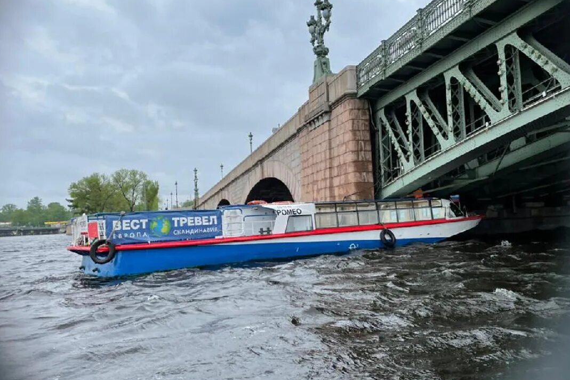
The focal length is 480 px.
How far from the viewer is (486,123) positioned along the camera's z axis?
44.6ft

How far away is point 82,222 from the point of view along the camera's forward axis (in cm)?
1743

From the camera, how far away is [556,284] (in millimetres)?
8765

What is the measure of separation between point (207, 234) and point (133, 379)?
38.8ft

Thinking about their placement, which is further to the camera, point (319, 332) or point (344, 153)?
point (344, 153)

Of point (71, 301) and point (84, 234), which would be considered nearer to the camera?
point (71, 301)

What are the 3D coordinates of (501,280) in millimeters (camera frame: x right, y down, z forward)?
(4437, 1857, 9645)

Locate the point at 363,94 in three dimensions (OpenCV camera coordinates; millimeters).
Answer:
(3166, -3845, 18978)

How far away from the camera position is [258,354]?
5676mm

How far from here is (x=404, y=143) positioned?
60.8 feet

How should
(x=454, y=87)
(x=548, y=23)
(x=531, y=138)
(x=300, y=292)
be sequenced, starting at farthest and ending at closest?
(x=454, y=87), (x=531, y=138), (x=548, y=23), (x=300, y=292)

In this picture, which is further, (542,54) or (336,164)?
(336,164)

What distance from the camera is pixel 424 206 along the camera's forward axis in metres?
19.3

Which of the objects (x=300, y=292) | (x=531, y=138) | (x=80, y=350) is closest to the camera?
(x=80, y=350)

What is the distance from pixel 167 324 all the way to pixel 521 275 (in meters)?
7.38

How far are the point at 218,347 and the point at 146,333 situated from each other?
5.39 ft

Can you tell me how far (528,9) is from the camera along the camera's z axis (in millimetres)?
11500

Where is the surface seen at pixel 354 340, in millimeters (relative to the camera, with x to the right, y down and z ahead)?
(875, 1886, 5918)

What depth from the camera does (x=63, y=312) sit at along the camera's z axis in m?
9.91

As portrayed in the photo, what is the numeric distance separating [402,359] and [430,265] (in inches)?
320

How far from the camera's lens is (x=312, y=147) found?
74.9ft

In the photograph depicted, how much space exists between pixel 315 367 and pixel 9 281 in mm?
15276

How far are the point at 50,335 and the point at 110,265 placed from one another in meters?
7.87
